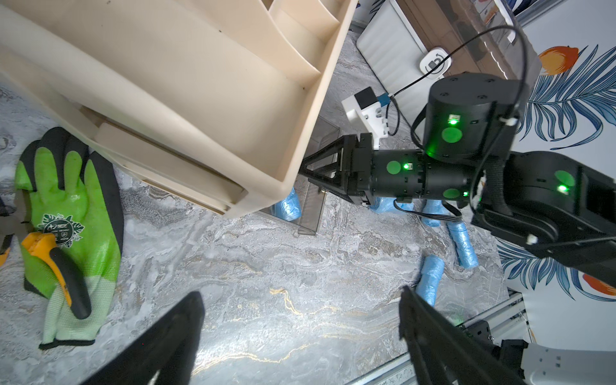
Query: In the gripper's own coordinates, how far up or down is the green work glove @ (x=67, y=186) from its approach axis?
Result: Go 1.4 inches down.
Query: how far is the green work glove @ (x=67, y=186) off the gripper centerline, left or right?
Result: I'd say 11.4 inches to the left.
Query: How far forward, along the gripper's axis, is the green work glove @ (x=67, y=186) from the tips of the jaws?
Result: The green work glove @ (x=67, y=186): 6.7 inches.
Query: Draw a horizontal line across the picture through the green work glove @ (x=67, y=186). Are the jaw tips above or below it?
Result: The jaw tips appear below the green work glove @ (x=67, y=186) in the picture.
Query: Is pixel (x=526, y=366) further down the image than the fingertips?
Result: Yes.
